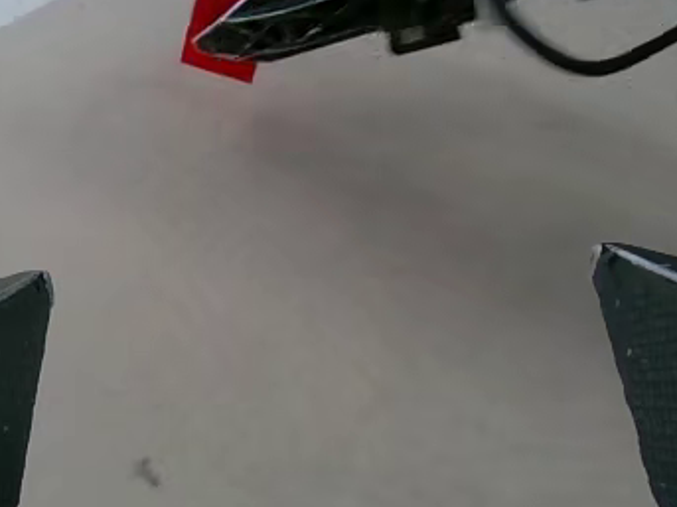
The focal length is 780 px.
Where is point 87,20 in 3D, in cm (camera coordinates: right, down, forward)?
(-12.1, -11.3, 36.4)

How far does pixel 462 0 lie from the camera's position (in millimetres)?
289

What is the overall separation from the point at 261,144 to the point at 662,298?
0.241m

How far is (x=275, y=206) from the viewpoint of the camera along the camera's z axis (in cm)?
29.0

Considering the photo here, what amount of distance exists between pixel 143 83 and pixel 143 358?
6.10 inches

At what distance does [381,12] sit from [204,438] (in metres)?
0.173

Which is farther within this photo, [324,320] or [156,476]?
[324,320]

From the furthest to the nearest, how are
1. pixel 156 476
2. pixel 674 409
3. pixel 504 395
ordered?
1. pixel 504 395
2. pixel 156 476
3. pixel 674 409

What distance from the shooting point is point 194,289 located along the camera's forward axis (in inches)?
9.72

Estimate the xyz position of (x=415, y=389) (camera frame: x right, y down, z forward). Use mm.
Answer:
(23, 41, 238)

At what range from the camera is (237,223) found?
277 mm

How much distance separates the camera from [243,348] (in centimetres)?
23.4

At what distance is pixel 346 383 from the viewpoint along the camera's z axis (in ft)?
0.767

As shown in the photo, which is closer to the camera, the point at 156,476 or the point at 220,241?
the point at 156,476

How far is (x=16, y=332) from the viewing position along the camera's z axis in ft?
0.282

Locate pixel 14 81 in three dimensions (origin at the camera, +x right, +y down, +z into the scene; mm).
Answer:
(-135, -72, 312)

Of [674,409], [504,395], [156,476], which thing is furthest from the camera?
[504,395]

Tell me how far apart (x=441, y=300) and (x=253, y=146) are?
10.1 centimetres

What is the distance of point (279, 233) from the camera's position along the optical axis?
0.913 feet

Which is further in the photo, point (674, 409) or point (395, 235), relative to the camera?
point (395, 235)

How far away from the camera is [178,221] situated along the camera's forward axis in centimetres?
27.1

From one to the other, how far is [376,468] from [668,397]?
13.2 centimetres

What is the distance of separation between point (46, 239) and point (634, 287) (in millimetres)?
201
